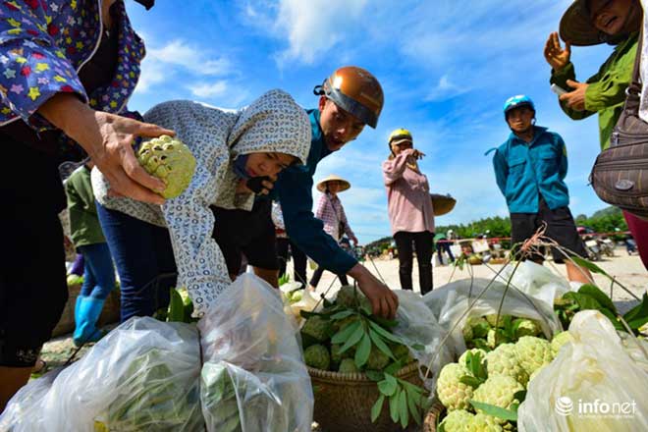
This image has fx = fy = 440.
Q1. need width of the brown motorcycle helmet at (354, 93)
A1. 0.7 feet

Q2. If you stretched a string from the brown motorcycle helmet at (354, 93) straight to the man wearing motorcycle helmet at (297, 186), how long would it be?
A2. 1.3 feet

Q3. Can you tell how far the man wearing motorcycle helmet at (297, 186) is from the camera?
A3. 5.0 feet

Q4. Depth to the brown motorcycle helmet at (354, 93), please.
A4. 5.1 feet

